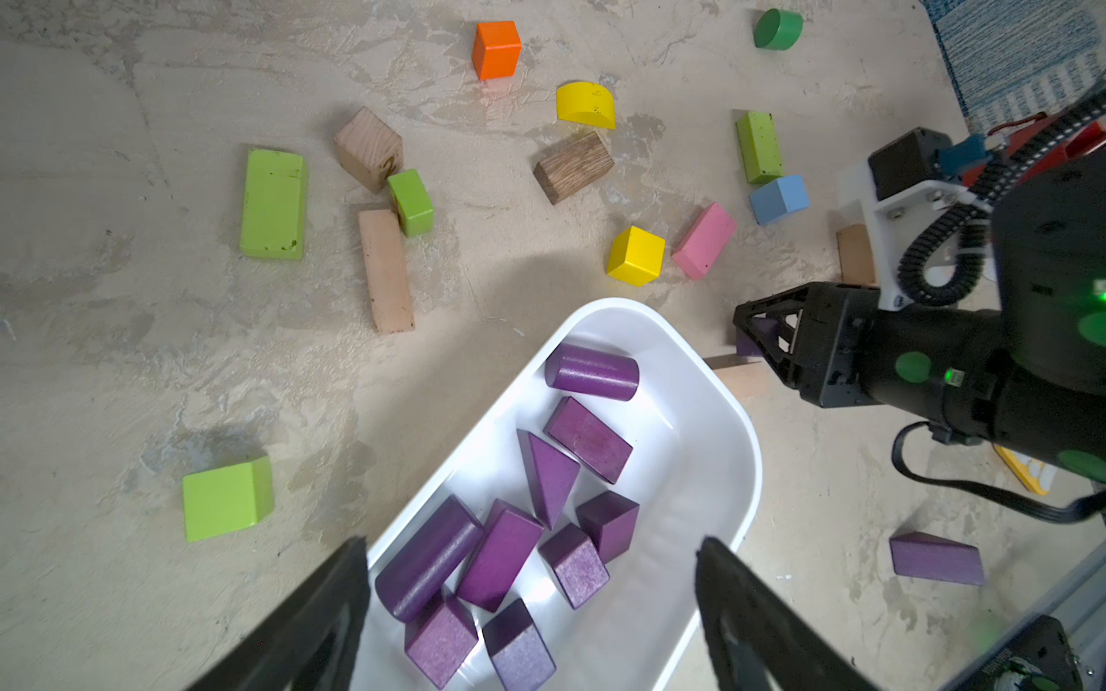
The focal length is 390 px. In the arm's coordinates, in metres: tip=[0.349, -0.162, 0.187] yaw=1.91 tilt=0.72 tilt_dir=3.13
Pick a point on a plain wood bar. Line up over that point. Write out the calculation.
Plain wood bar: pixel (739, 378)
Going straight down, the gripper lands at: (461, 471)
Error right in the picture ≈ 0.215 m
Error up in the picture ≈ 0.060 m
Picture right, in the arm's axes = (cos(yaw), sin(yaw)) = (cos(1.91), sin(1.91)) = (-0.333, 0.943)
Picture up, in the arm's axes = (-sin(yaw), cos(yaw)) = (-0.943, -0.333)
Move = error right × picture right + error up × picture up = 0.215 × (-0.333, 0.943) + 0.060 × (-0.943, -0.333) = (-0.128, 0.183) m
Goal = tip + move = (0.349, -0.162) + (-0.128, 0.183) = (0.221, 0.021) m
Distance to move = √((-0.128)² + 0.183²) = 0.223 m
Lined up before moving (within 0.02 m)? 0.223 ≥ 0.02, so no
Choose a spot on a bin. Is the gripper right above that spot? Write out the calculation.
Bin: pixel (742, 430)
Going straight down, the gripper lands at: (461, 471)
Error right in the picture ≈ 0.170 m
Error up in the picture ≈ 0.024 m
Picture right, in the arm's axes = (cos(yaw), sin(yaw)) = (cos(1.91), sin(1.91)) = (-0.333, 0.943)
Picture up, in the arm's axes = (-sin(yaw), cos(yaw)) = (-0.943, -0.333)
Move = error right × picture right + error up × picture up = 0.170 × (-0.333, 0.943) + 0.024 × (-0.943, -0.333) = (-0.079, 0.152) m
Goal = tip + move = (0.349, -0.162) + (-0.079, 0.152) = (0.270, -0.010) m
Distance to move = √((-0.079)² + 0.152²) = 0.171 m
Lined up (within 0.02 m)? 0.171 ≥ 0.02, so no
